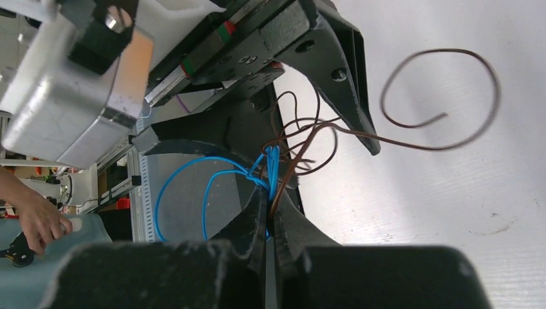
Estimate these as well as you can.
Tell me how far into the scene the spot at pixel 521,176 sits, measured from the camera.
280 mm.
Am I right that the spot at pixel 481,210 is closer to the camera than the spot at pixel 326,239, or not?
No.
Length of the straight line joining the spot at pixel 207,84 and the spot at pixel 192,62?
42 mm.
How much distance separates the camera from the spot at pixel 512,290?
277 mm.
